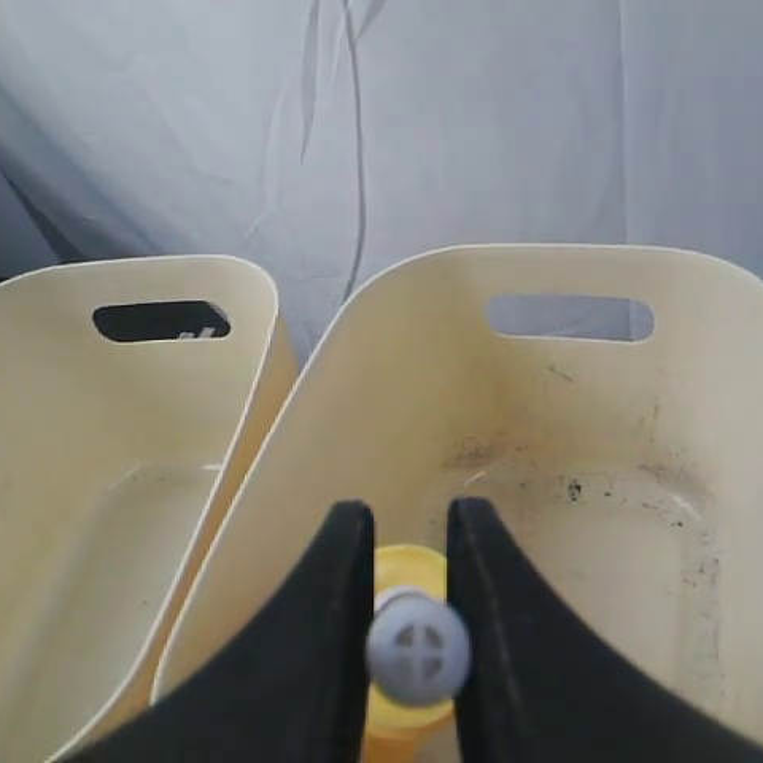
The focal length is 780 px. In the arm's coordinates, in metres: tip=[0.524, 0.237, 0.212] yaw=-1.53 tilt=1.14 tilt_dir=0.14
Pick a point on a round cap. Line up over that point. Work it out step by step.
Round cap: at (418, 647)
Spot straight below the gripper: below the picture
Offset right in the picture ~ 0.005 m
Offset up in the picture ~ -0.023 m, ignoring height (the point only appears above the landing spot because of the viewpoint)
Picture right, in the arm's axes = (cos(yaw), sin(yaw)) = (cos(-1.53), sin(-1.53)) = (0.041, -0.999)
Picture up, in the arm's axes = (-sin(yaw), cos(yaw)) = (0.999, 0.041)
Move = offset right * picture right + offset up * picture up = 0.005 * (0.041, -0.999) + (-0.023) * (0.999, 0.041) = (-0.023, -0.006) m
Goal = tip + move = (0.524, 0.237) + (-0.023, -0.006) = (0.501, 0.231) m
Length of the move = sqrt((-0.023)**2 + (-0.006)**2) = 0.024 m
Lined up before the move (within 0.02 m)? 0.024 >= 0.02, so no
